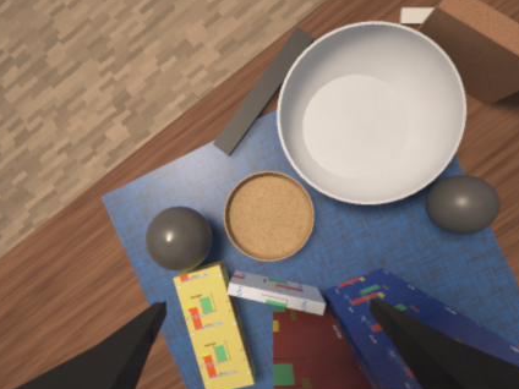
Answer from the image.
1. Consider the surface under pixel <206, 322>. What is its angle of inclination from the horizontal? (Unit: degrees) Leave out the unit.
0
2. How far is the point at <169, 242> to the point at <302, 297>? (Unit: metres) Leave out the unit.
0.134
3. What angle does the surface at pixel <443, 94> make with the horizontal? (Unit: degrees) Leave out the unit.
68
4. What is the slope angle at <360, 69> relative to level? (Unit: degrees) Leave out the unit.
38
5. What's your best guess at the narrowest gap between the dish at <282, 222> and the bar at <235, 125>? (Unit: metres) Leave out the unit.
0.031
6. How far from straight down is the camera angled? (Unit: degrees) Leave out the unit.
3
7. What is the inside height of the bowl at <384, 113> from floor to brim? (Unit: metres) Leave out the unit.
0.044
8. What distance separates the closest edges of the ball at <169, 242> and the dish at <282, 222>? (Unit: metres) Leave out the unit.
0.016
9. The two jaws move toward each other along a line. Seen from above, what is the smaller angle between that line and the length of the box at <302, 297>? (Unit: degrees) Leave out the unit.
11
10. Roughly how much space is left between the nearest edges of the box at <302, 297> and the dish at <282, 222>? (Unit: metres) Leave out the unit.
0.019
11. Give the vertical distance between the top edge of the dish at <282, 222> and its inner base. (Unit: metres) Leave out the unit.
0.012
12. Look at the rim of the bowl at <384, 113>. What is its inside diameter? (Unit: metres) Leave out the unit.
0.160
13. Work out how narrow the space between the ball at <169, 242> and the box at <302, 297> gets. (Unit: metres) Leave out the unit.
0.034
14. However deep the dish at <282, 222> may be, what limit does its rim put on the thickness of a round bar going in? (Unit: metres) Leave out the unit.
0.093
